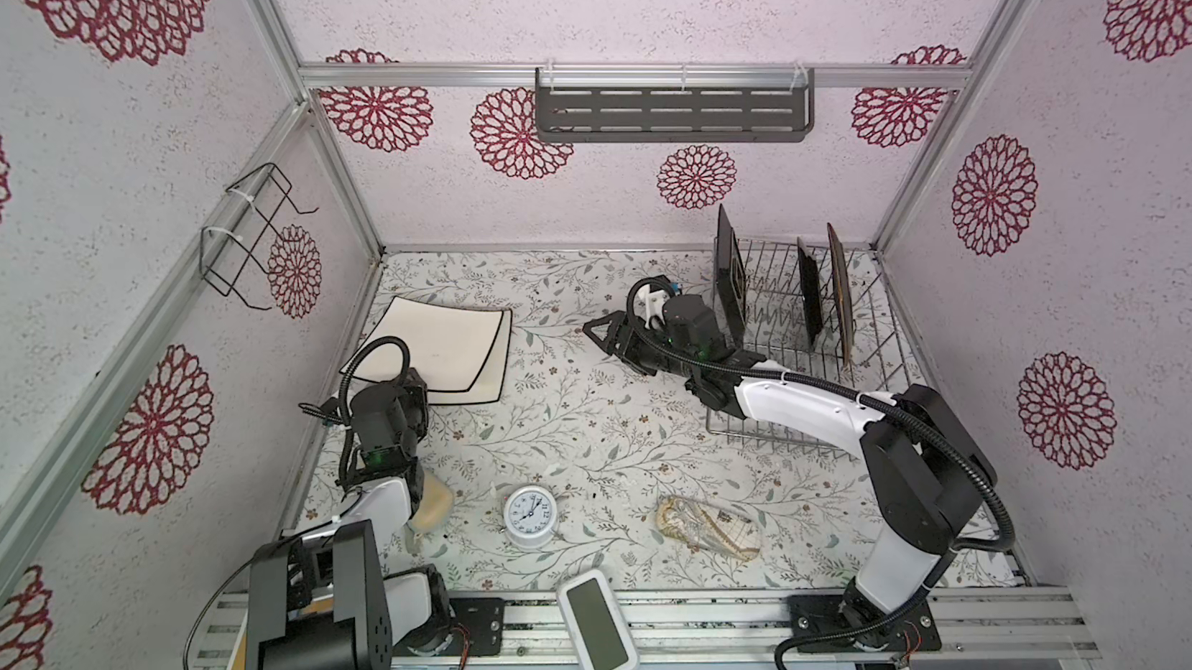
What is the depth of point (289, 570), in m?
0.44
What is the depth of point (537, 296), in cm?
115.2
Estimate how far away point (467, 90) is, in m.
0.98
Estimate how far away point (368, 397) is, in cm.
69.6
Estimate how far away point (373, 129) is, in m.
1.03
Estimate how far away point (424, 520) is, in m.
0.82
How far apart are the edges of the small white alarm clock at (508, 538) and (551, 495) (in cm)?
8.6
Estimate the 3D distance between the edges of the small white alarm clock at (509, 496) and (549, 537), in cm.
8.8
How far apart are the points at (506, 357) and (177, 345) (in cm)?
50.0
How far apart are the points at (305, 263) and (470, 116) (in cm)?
41.6
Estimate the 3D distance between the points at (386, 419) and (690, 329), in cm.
40.2
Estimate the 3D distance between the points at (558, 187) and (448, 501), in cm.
65.6
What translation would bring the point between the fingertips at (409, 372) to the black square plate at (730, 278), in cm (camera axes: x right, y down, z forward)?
54.2, -15.7, 2.8
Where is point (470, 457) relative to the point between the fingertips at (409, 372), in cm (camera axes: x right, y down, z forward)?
9.4, 15.1, 3.2
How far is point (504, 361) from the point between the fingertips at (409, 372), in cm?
18.9
